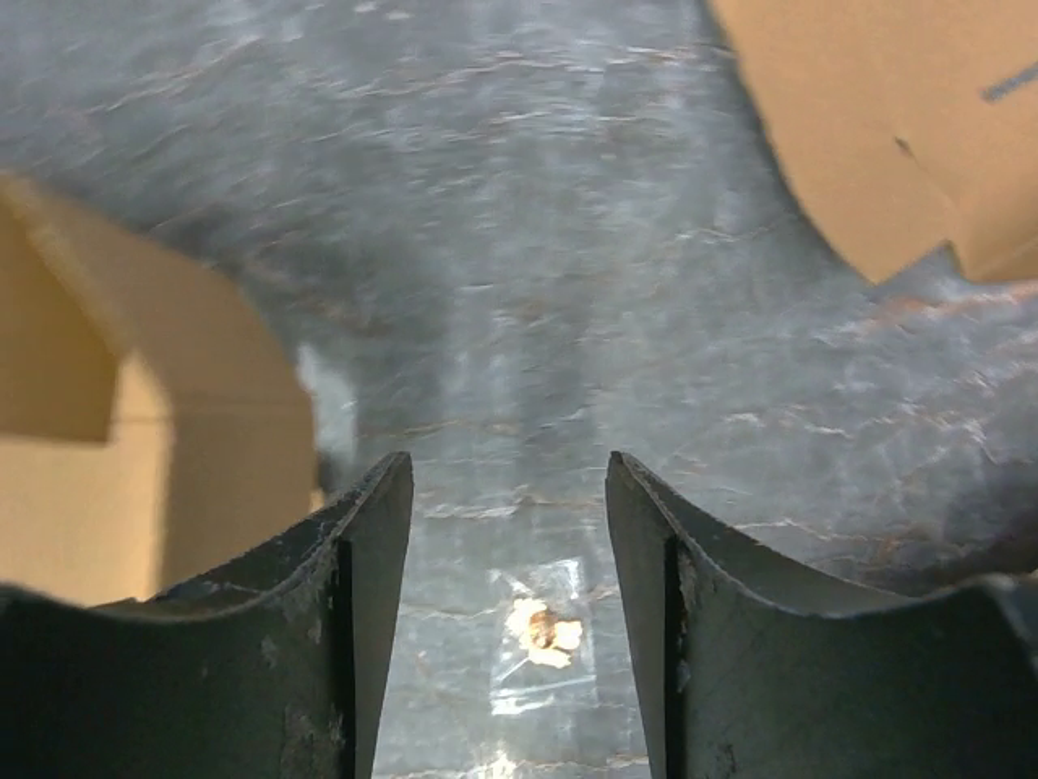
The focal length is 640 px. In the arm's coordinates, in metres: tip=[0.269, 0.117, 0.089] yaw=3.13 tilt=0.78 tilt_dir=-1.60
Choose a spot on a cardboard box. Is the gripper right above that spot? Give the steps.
Cardboard box: at (899, 104)
Spot straight below the gripper: (504, 418)
Gap right in the picture ≈ 0.137 m
Gap up in the picture ≈ 0.108 m
Picture right, in the arm's axes = (cos(yaw), sin(yaw)) = (cos(3.13), sin(3.13)) = (-1.000, 0.012)
Picture up, in the arm's axes = (-sin(yaw), cos(yaw)) = (-0.012, -1.000)
Move = gap right × picture right + gap up × picture up = 0.137 × (-1.000, 0.012) + 0.108 × (-0.012, -1.000) = (-0.138, -0.106) m
New position = tip + move = (0.269, 0.117) + (-0.138, -0.106) = (0.131, 0.011) m
Length of the move = √((-0.138)² + (-0.106)²) = 0.174 m
Lined up (within 0.02 m)? 0.174 ≥ 0.02, so no
